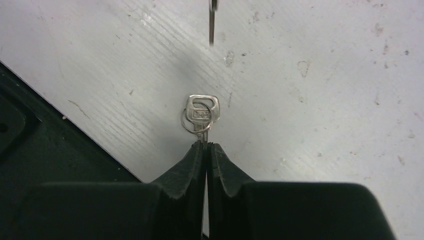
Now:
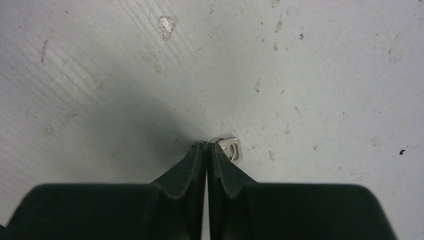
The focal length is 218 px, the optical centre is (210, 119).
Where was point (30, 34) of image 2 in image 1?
[221, 91]
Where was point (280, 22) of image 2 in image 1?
[386, 46]
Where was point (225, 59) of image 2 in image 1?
[348, 83]
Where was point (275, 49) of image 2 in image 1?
[386, 67]
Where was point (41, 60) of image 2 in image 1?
[227, 107]
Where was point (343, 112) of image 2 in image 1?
out of view
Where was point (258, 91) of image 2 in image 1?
[378, 104]
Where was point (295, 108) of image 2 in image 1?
[415, 113]
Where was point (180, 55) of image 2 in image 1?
[314, 87]
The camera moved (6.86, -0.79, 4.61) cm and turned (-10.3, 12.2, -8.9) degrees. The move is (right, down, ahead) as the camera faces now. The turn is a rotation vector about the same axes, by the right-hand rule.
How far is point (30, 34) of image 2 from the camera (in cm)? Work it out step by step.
Same point in image 1: (221, 91)
Lens distortion: small
Without the rotation = (221, 91) rotated by (10.3, -12.2, 8.9) degrees = (181, 48)
Shift in x = 181 - 30 = 151 px
Pixels from centre = 181 - 210 = -29 px
Depth = (focal length * move right - pixels from centre * move ahead) / shift = (218 * 6.86 - (-29) * 4.61) / 151 = (1495.48 - (-133.69)) / 151 = 1629.17 / 151 = 10.8 cm
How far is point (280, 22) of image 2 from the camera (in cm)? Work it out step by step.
Same point in image 1: (386, 46)
Lens distortion: small
Without the rotation = (386, 46) rotated by (10.3, -12.2, 8.9) degrees = (339, 37)
Shift in x = 339 - 280 = 59 px
Pixels from centre = 339 - 210 = 129 px
Depth = (focal length * move right - pixels from centre * move ahead) / shift = (218 * 6.86 - 129 * 4.61) / 59 = (1495.48 - 594.69) / 59 = 900.79 / 59 = 15.3 cm
